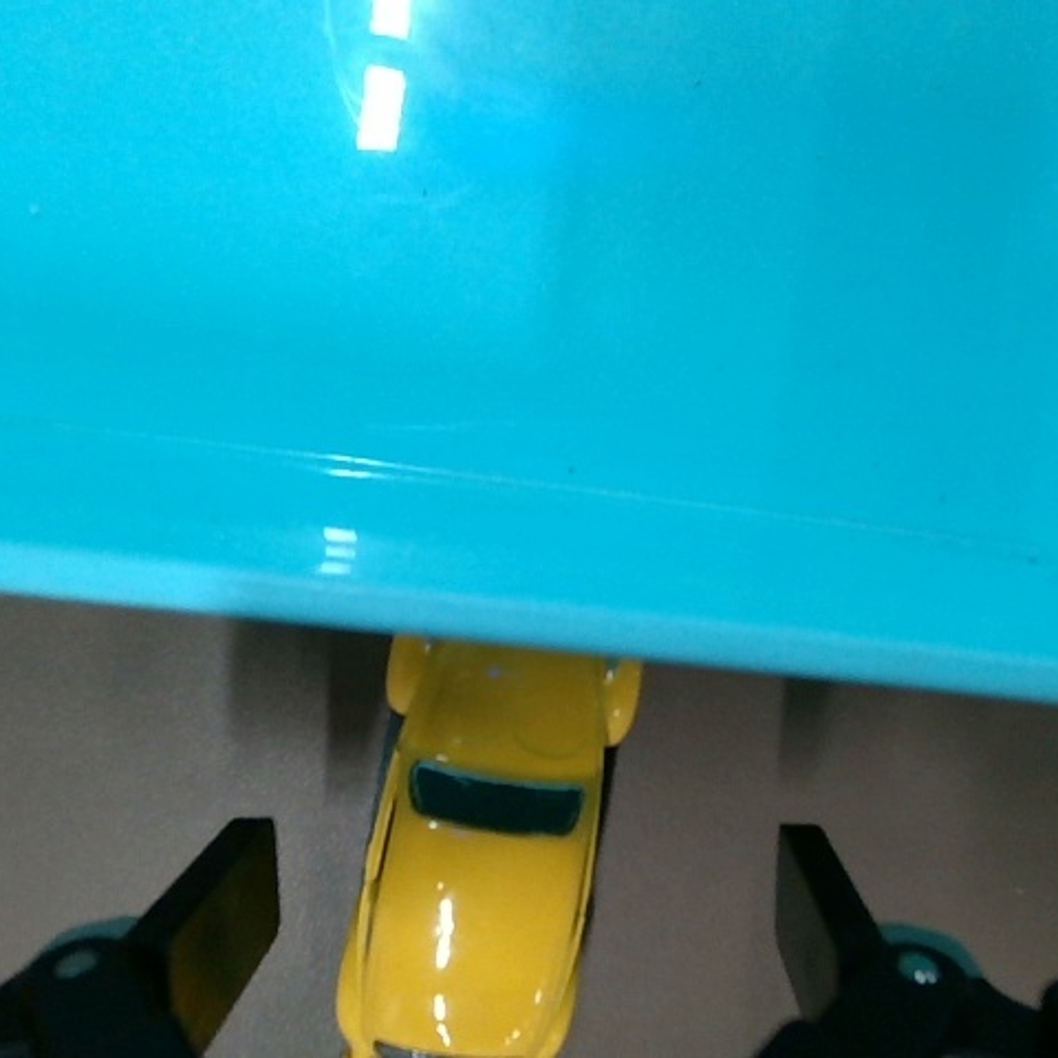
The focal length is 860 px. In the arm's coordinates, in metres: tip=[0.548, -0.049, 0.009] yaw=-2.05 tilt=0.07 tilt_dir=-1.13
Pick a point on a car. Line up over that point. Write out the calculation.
Car: at (479, 847)
Where the gripper would land: (535, 842)
Offset right in the picture: about -0.009 m
Offset up in the picture: about 0.007 m
Picture right, in the arm's axes = (cos(yaw), sin(yaw)) = (cos(-2.05), sin(-2.05)) = (-0.461, -0.887)
Picture up, in the arm's axes = (-sin(yaw), cos(yaw)) = (0.887, -0.461)
Move = offset right * picture right + offset up * picture up = -0.009 * (-0.461, -0.887) + 0.007 * (0.887, -0.461) = (0.010, 0.005) m
Goal = tip + move = (0.548, -0.049) + (0.010, 0.005) = (0.558, -0.044) m
Distance to move = sqrt(0.010^2 + 0.005^2) = 0.011 m
Already lined up (within 0.02 m)? 0.011 < 0.02, so yes
